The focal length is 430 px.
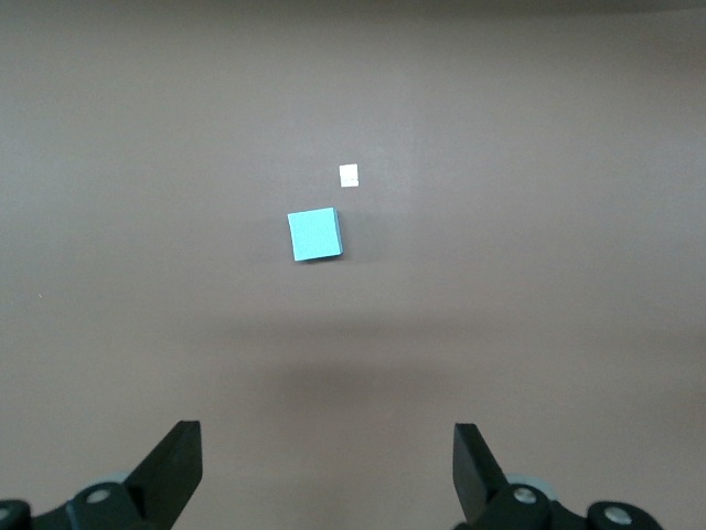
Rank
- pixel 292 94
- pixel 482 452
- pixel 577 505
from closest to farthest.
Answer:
pixel 482 452 < pixel 292 94 < pixel 577 505

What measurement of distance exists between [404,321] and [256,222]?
0.253 metres

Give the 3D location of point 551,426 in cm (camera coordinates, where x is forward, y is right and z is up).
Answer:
(62.5, 28.6, -23.1)

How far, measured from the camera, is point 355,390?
2.045 ft

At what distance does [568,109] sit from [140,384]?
2.383ft

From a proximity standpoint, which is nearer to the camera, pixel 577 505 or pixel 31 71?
pixel 31 71

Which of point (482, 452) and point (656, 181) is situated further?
point (656, 181)

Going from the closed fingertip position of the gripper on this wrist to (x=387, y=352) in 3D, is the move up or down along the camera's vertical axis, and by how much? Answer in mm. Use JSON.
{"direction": "down", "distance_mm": 57}

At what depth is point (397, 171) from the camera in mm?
596

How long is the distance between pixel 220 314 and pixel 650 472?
675mm

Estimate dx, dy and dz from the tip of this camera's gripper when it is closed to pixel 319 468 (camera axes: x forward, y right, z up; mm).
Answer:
(470, -45, -234)

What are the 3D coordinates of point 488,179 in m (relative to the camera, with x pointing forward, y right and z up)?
(0.595, 0.184, 0.126)

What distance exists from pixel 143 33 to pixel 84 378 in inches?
19.65

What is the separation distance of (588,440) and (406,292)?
34.9 centimetres

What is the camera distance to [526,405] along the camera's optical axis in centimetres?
62.2

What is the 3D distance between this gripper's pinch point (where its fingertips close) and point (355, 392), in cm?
47.4

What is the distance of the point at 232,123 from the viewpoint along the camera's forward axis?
1.944ft

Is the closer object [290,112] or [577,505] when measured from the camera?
[290,112]

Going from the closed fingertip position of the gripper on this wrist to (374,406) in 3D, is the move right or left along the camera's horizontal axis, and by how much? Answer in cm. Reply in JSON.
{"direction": "right", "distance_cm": 3.7}

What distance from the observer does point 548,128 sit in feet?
1.930

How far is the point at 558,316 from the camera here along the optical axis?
0.611 meters

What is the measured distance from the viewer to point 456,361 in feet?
2.027

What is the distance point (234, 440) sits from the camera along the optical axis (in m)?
0.632

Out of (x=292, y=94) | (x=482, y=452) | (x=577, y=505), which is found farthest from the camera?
(x=577, y=505)

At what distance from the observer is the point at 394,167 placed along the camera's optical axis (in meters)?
0.596

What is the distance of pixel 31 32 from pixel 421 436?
31.06 inches

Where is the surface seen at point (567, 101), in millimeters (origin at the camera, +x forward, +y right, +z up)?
(585, 291, 232)
